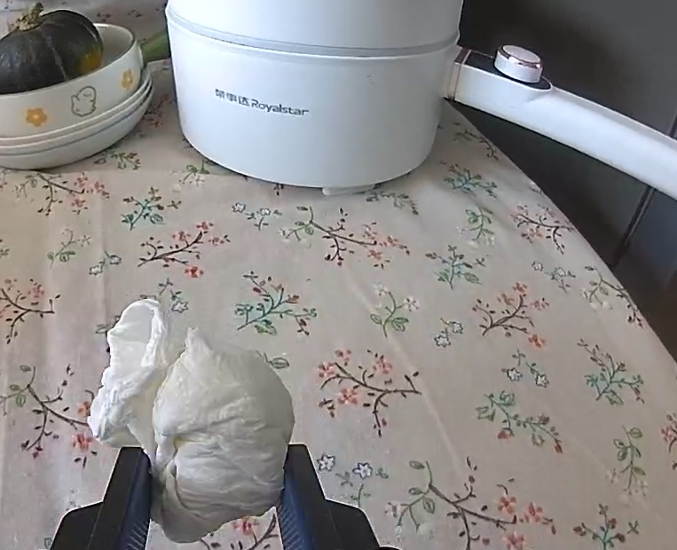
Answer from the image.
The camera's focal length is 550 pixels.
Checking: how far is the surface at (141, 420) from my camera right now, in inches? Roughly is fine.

4 inches

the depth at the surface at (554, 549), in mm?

231 millimetres

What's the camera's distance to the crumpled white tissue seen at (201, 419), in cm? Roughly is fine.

10 centimetres

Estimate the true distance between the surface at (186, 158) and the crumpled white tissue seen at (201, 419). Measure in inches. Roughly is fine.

14 inches

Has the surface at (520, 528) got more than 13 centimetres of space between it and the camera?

yes

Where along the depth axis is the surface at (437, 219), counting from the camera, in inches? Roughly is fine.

16 inches

